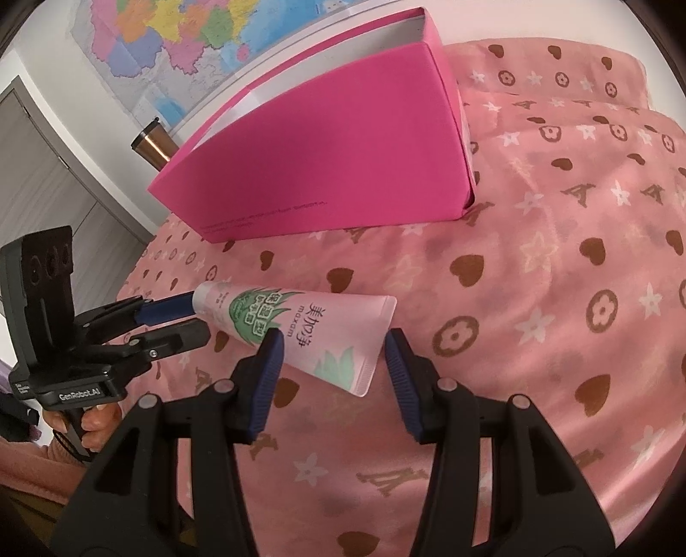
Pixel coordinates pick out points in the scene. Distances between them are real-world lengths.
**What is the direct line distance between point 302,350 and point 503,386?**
0.093 m.

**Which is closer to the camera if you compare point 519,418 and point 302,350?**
Point 519,418.

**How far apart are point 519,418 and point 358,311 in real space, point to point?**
0.087 m.

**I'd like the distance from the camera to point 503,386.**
0.083 m.

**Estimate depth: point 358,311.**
0.126 m.

